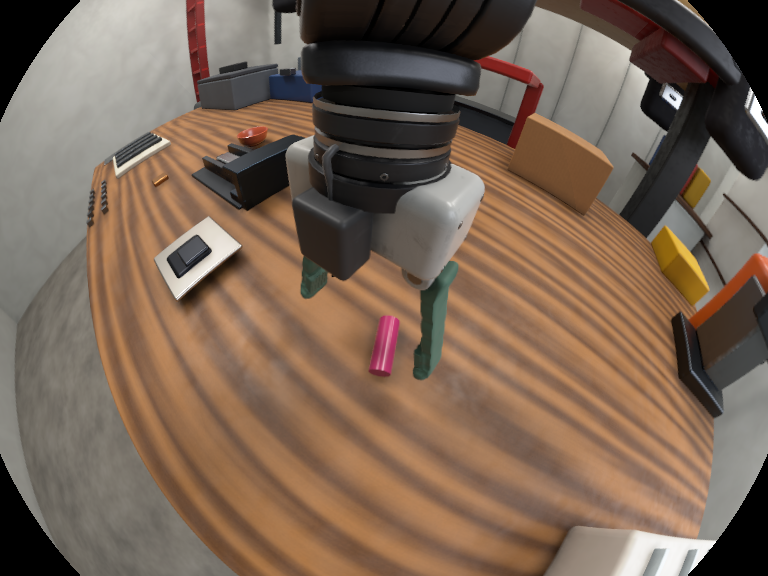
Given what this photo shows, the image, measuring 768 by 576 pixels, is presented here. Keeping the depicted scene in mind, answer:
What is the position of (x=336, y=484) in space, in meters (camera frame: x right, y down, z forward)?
(-0.050, 0.205, 0.205)

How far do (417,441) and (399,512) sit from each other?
0.282ft

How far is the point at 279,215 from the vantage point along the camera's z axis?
43.8 cm

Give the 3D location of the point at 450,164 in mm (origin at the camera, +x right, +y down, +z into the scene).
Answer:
(32, -60, 109)

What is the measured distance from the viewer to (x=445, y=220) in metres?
0.088

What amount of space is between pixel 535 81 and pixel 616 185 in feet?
8.423

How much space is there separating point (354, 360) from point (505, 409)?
20.2 cm

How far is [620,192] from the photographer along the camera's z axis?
1.561 metres

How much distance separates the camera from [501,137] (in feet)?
7.189

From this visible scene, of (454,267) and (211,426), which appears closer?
(454,267)

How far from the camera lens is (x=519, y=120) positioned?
117.9 centimetres

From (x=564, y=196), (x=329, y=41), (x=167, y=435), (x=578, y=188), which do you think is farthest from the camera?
(x=564, y=196)

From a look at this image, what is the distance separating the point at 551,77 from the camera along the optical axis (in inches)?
68.86

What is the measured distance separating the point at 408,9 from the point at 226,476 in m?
0.372

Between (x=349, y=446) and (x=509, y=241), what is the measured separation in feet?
1.492

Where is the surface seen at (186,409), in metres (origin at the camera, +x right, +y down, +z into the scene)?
(-0.246, 0.151, 0.220)

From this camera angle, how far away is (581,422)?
0.827ft

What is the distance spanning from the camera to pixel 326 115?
7.4 cm

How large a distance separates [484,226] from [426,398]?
364 millimetres

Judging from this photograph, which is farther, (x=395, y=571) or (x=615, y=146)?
(x=615, y=146)

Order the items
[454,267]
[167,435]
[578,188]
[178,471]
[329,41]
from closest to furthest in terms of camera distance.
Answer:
[329,41] < [454,267] < [178,471] < [167,435] < [578,188]

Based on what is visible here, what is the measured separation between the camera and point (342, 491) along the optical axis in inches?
7.89
